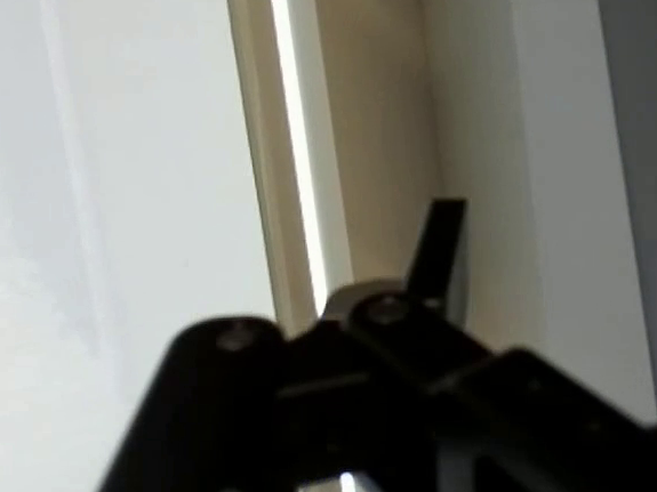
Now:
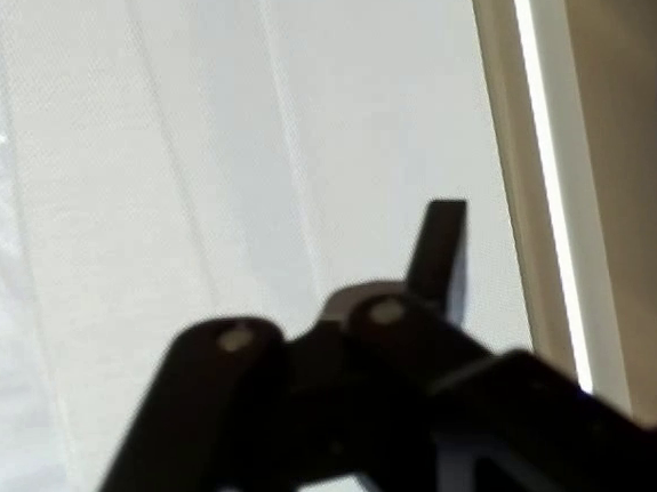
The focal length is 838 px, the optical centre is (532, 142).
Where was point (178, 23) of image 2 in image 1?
out of view
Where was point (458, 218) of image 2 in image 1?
on the gripper
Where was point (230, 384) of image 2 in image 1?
on the gripper
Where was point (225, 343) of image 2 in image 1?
on the gripper
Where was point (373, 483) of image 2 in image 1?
on the gripper
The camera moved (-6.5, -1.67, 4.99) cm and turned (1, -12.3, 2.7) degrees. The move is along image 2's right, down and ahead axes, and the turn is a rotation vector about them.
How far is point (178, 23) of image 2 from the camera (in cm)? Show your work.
Same point in image 1: out of view, so can't triangulate
Depth ≈ 67.2 cm
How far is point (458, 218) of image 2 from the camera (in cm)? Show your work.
Same point in image 1: it moves with the camera, so can't triangulate
Depth ≈ 14.8 cm
